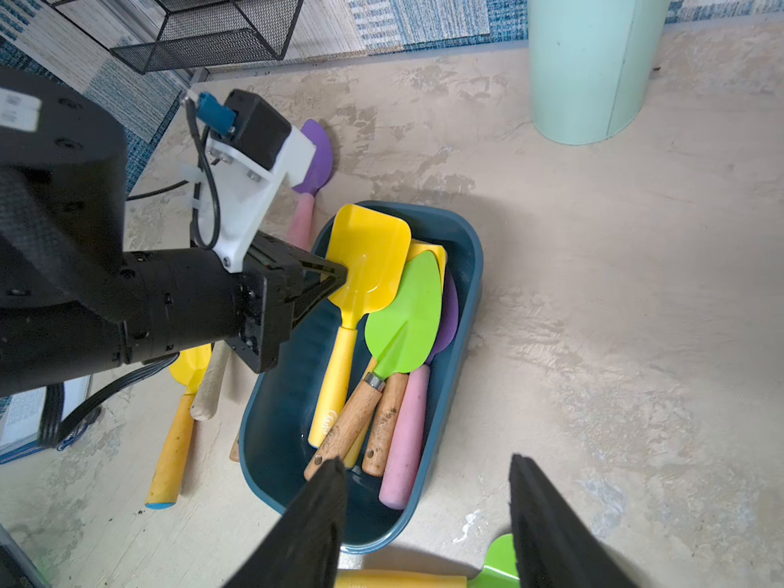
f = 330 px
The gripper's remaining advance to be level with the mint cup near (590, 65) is 26.4 cm.
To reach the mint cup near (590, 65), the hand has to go right.
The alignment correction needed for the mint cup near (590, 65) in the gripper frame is 13.6 cm to the right and 12.1 cm up.
